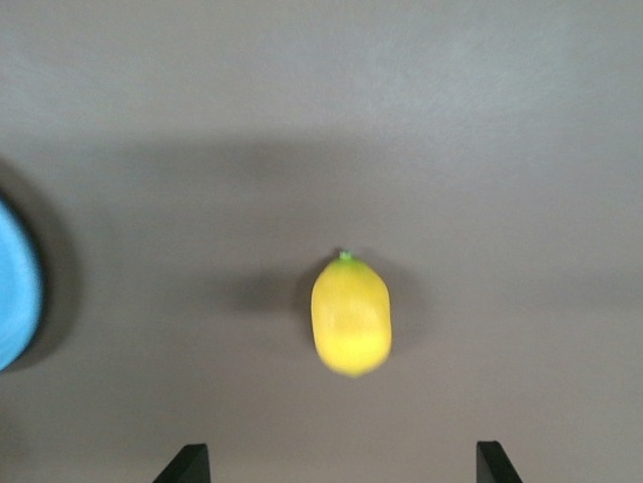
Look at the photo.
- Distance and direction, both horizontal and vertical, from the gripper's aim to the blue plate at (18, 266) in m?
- left by 0.261 meters / up by 0.051 meters
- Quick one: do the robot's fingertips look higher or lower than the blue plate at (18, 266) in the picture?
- lower
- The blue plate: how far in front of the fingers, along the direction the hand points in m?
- about 0.190 meters
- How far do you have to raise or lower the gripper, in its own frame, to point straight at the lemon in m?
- up by 0.015 meters
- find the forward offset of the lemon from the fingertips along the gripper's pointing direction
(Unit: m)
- about 0.158 meters
